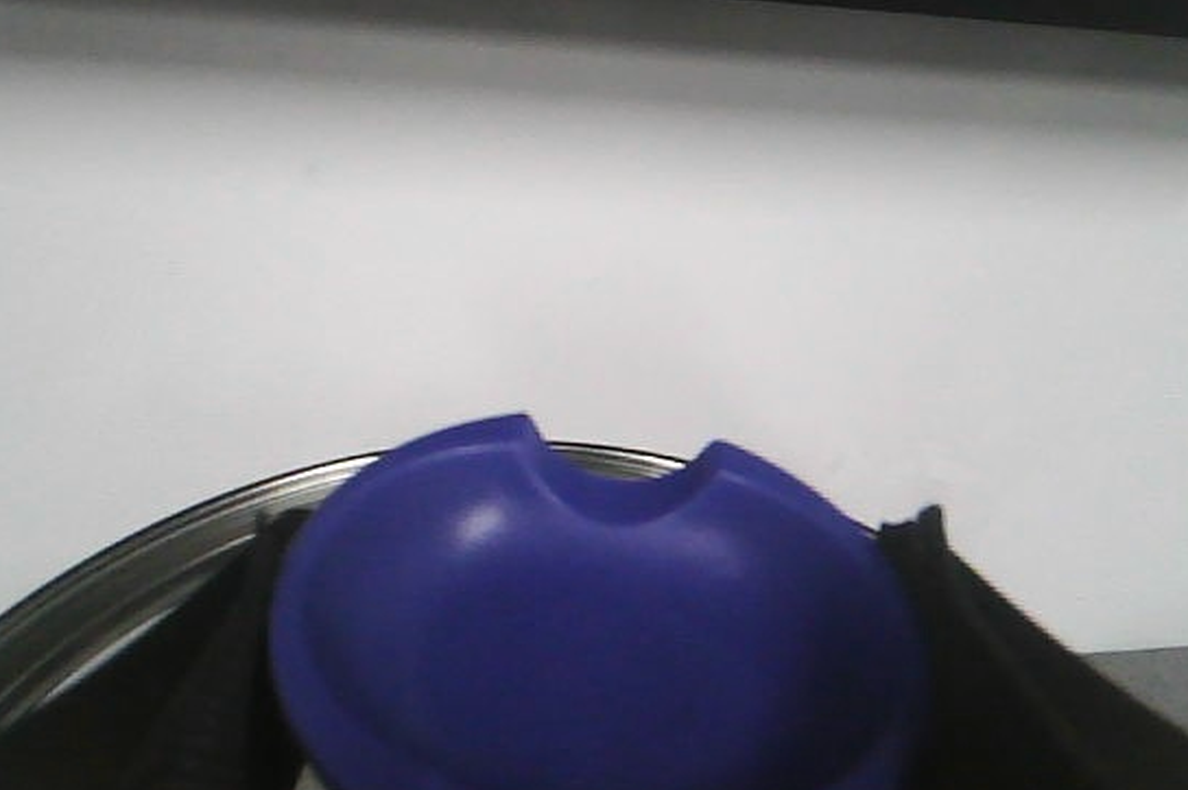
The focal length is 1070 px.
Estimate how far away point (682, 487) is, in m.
0.12
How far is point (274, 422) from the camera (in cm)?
38.9
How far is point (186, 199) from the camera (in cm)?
35.0
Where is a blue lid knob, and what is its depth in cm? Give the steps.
Position in the image: (540, 655)
Opposite edges: (271, 635), (916, 635)
Size in the image = 916 - 271 = 645 px
Physical size: about 5.8 cm
Depth = focal length * physical size / size in the image = 1070 * 5.8 / 645 = 9.6 cm
